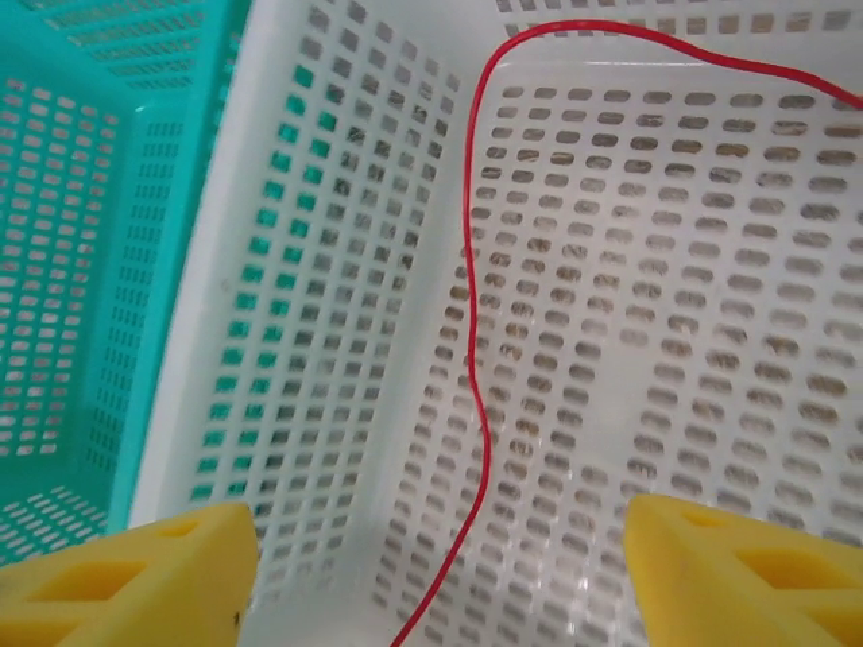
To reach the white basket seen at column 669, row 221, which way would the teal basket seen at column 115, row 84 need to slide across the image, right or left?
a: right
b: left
a
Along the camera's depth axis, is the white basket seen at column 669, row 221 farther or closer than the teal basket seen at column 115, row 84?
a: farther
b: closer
b
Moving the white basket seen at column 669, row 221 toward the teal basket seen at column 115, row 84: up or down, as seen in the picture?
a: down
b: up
b
